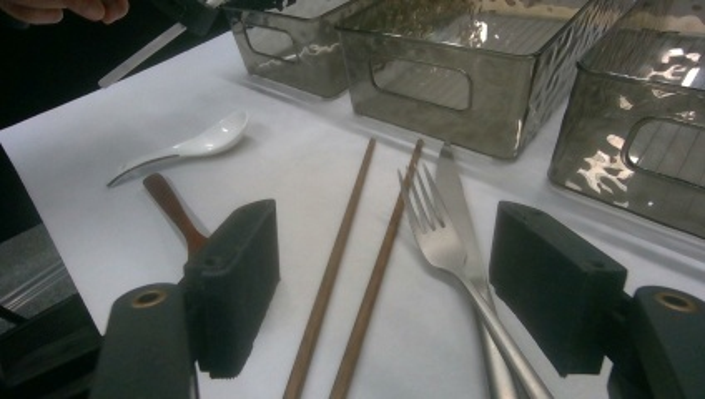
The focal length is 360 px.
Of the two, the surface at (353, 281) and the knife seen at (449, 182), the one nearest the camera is the surface at (353, 281).
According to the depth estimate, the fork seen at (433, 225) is 21.3 centimeters from the camera.
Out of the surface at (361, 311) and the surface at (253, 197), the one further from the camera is the surface at (253, 197).
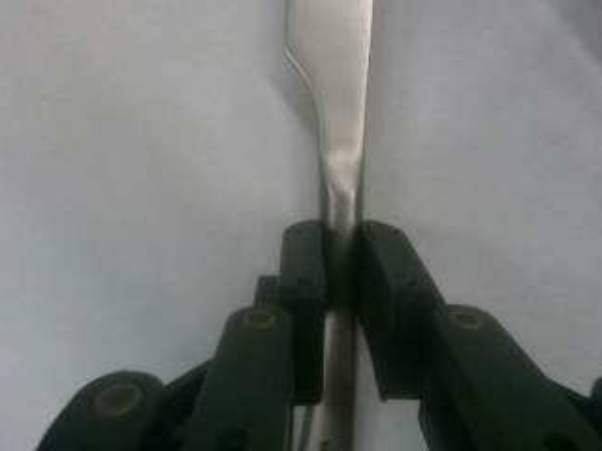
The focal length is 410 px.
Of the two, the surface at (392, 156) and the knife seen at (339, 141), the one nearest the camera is the knife seen at (339, 141).
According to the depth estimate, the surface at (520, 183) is 11.4 centimeters from the camera.
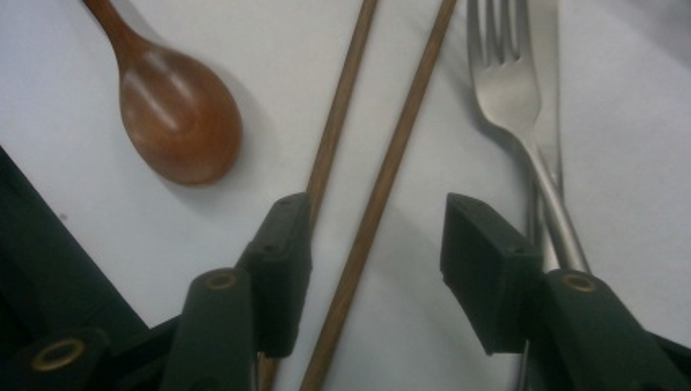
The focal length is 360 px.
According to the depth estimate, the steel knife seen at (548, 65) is 13.4 centimeters from the camera.
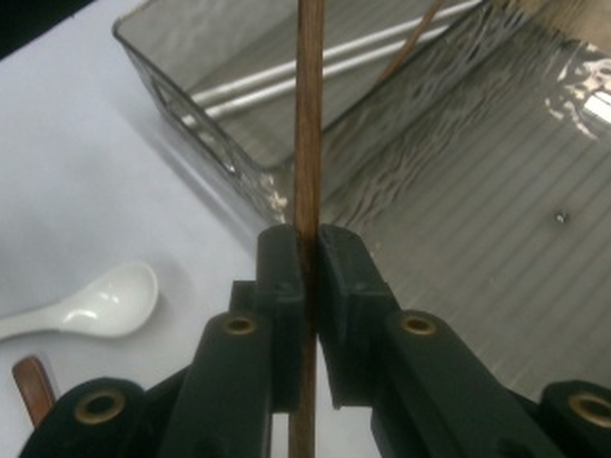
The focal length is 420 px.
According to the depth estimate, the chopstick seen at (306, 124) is 8.4 centimeters from the camera.
